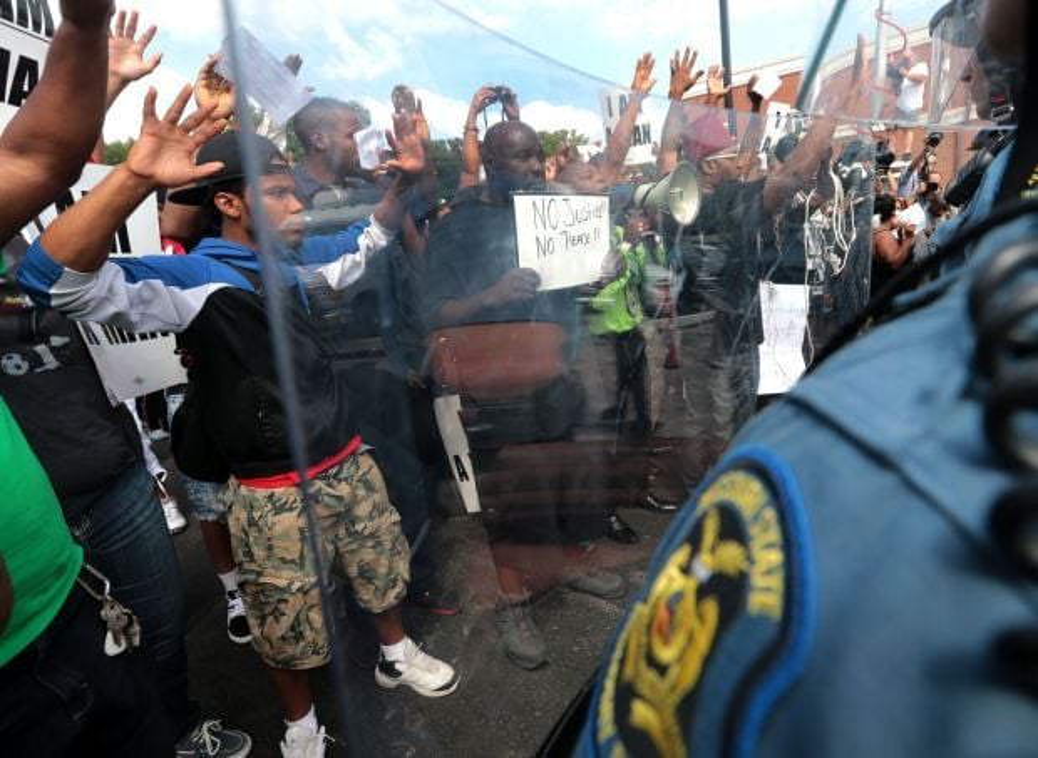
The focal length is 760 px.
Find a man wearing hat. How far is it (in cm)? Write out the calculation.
Pixel: (250, 385)
Endpoints: (149, 94), (385, 686)
Span in the image = √((385 - 149)² + (686 - 94)²) = 637 px
Real span ≈ 201.9 cm
Distance = focal length · real span / span in the image = 760 · 201.9 / 637 = 240.9 cm
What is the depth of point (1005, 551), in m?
0.76
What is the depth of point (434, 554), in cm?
175.0
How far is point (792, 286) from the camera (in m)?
3.17
